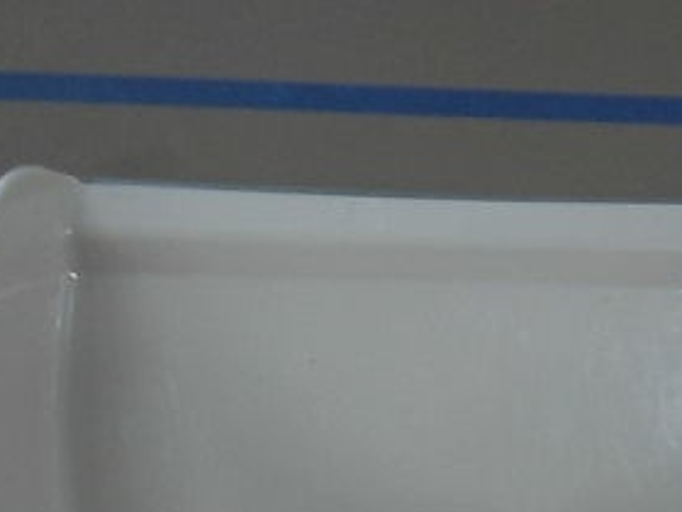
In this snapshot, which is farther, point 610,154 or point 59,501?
point 610,154

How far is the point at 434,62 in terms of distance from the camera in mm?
325

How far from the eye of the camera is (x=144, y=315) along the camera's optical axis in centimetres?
28.2

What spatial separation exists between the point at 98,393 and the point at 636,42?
0.179 metres

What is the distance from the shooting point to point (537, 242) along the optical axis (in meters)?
0.282

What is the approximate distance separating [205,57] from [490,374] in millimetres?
127

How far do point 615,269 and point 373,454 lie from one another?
77mm

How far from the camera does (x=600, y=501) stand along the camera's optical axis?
24.8 cm

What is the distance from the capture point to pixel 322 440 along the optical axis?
0.261 m

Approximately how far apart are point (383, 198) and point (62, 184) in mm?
80

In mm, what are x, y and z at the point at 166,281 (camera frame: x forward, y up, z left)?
(286, -7, 42)

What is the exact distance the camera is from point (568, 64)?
322 millimetres

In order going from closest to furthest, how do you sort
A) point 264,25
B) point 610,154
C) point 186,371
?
1. point 186,371
2. point 610,154
3. point 264,25

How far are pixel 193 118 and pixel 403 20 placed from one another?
0.220 feet

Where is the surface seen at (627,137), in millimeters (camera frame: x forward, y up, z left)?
(307, 33, -78)

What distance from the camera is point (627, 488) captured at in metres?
0.249

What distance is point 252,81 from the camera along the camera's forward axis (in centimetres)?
32.4

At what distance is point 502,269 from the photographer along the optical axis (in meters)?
0.281

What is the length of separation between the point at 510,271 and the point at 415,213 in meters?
0.029

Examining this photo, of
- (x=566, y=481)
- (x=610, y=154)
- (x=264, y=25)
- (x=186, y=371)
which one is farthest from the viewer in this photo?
(x=264, y=25)

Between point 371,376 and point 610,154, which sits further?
point 610,154

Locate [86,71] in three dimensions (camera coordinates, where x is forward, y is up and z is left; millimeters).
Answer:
(329, 50, 69)
